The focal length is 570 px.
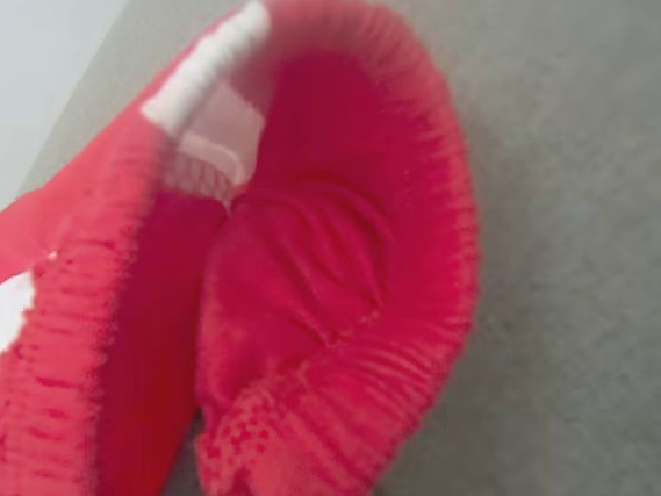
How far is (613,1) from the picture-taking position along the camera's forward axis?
0.118 metres

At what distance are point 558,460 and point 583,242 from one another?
3.8 cm

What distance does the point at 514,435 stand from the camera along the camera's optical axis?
101 millimetres

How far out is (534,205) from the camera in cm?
11.3

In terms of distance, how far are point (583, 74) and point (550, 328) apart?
4.9 centimetres

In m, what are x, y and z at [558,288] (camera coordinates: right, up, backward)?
(0.040, -0.007, -0.105)

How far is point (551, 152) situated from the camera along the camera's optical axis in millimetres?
115

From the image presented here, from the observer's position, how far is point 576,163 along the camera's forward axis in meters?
0.111

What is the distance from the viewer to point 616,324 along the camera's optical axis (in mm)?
98

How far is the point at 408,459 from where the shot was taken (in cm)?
11.2

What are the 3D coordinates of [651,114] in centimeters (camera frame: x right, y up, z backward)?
(5.5, 2.3, -10.6)

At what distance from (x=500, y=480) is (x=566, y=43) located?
0.279 ft

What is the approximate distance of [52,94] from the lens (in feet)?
1.808

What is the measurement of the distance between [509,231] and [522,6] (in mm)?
52

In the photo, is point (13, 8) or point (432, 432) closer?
point (432, 432)

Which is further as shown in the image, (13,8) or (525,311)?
(13,8)

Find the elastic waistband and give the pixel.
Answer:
(335,374)
